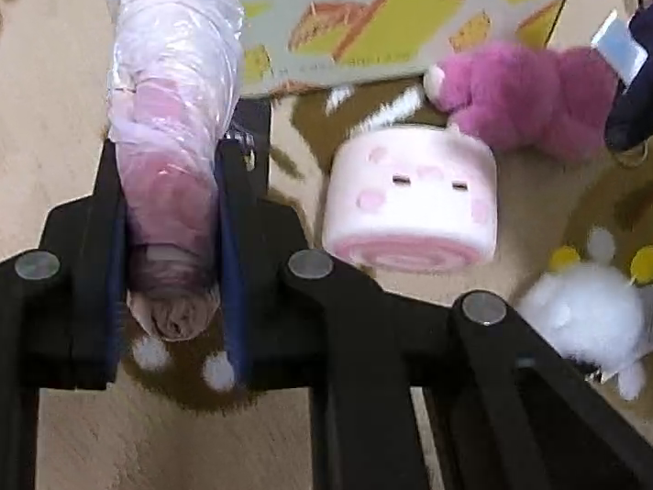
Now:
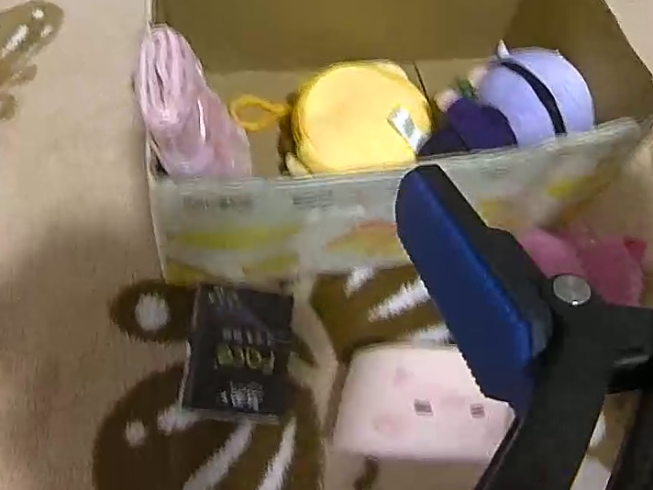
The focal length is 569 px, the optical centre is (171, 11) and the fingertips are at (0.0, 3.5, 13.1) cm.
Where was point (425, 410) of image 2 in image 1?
[404, 182]
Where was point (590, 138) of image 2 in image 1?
out of view
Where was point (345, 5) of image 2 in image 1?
out of view
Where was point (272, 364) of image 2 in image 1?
[253, 162]
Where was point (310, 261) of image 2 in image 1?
[281, 65]
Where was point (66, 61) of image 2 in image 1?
out of view
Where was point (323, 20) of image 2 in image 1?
out of view
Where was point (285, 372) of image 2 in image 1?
[268, 179]
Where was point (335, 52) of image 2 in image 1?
out of view
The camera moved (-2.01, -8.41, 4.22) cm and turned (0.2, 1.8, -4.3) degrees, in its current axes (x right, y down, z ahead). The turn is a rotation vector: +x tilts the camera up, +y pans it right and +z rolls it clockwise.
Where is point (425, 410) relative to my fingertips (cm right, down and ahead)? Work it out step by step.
Match in image 1: (404, 182)
Lens distortion: too large to triangulate
Depth by eye ~ 16.9 cm
Right of the camera ~ 10.2 cm
Down from the camera ~ 16.1 cm
From the fingertips = (right, down, depth) - fingertips = (10.2, 16.1, 16.9) - (0.0, 3.5, 13.1) = (10.2, 12.6, 3.8) cm
Would the fingertips close on that exact spot? no
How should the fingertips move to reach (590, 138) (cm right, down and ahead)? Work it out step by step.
Match in image 1: out of view, so can't triangulate
Depth by eye ~ 18.3 cm
Right of the camera ~ 17.3 cm
Down from the camera ~ 5.2 cm
From the fingertips = (right, down, depth) - fingertips = (17.3, 5.2, 18.3) - (0.0, 3.5, 13.1) = (17.3, 1.7, 5.2) cm
Would the fingertips close on that exact spot? no
